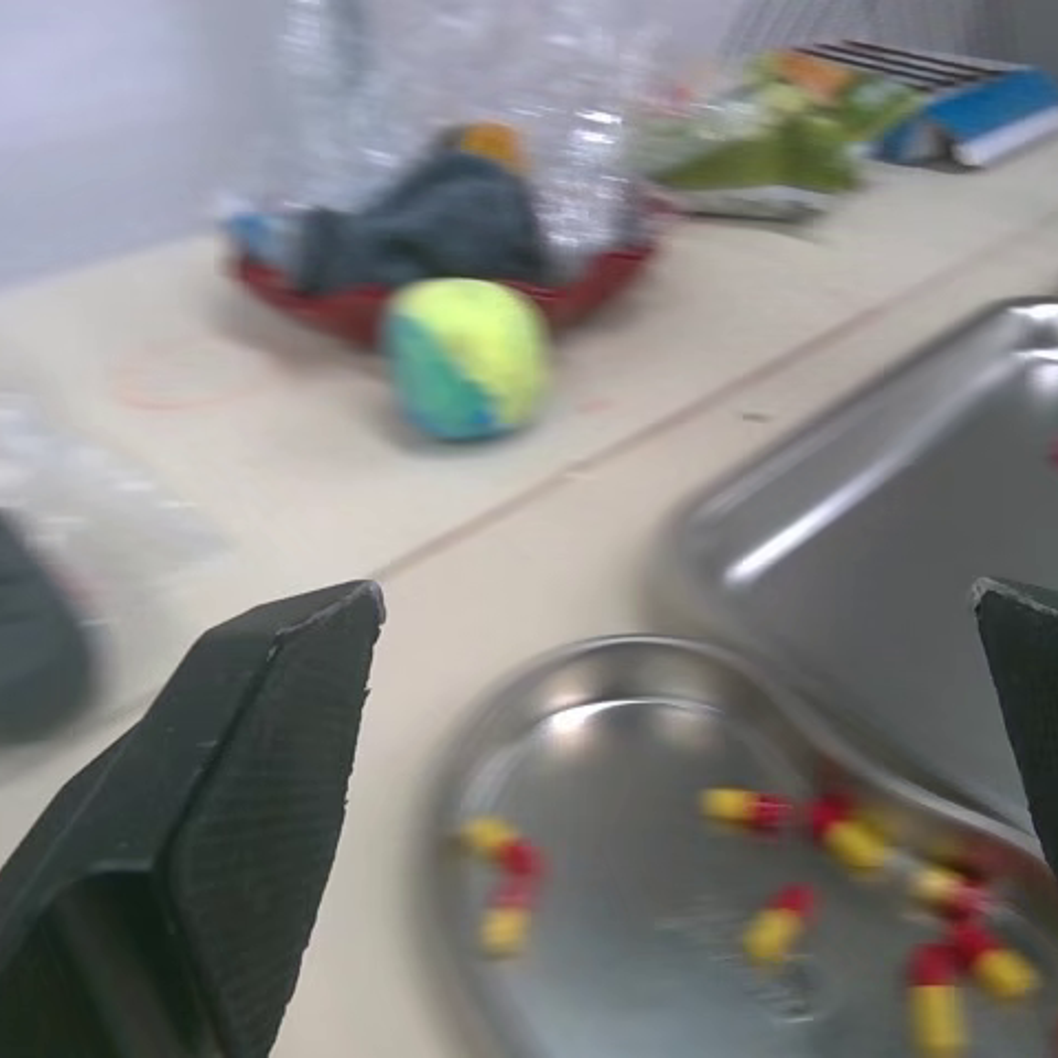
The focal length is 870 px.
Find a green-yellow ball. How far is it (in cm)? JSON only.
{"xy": [463, 355], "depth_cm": 34.5}
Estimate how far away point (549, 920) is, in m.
0.209
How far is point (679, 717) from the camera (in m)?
0.253
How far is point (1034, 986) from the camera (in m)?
0.189
